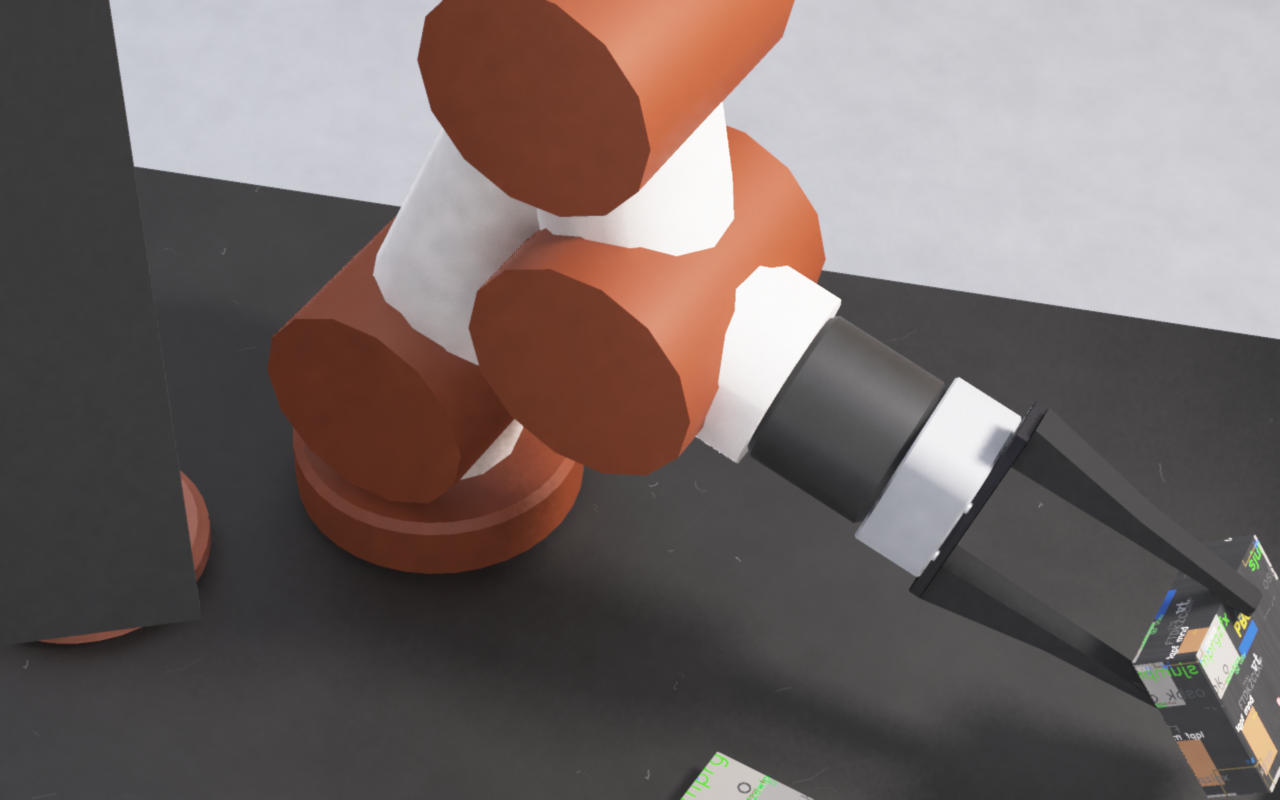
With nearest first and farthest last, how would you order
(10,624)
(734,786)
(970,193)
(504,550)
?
(10,624)
(734,786)
(504,550)
(970,193)

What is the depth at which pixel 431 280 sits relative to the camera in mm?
1201

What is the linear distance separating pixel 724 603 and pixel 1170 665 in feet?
0.856

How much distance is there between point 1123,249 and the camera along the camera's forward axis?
7.988ft

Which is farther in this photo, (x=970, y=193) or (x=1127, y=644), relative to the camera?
(x=970, y=193)

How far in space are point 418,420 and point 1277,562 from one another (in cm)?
41.8

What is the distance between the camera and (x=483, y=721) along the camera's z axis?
1249 mm

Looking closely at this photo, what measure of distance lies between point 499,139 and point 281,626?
1.001ft

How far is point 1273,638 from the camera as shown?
1.145 m

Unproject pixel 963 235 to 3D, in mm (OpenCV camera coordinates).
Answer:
(286, -145, 2445)

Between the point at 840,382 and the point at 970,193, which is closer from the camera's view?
the point at 840,382

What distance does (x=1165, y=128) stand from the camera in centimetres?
255.5

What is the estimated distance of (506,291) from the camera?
1127 millimetres

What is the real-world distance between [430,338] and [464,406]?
34 mm

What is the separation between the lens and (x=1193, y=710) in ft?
3.654

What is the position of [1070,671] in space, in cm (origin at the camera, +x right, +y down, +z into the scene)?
(19.8, 12.5, 127.4)

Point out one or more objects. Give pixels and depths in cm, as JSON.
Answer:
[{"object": "box", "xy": [1220, 675], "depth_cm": 110.7}]

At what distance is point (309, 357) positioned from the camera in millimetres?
1254
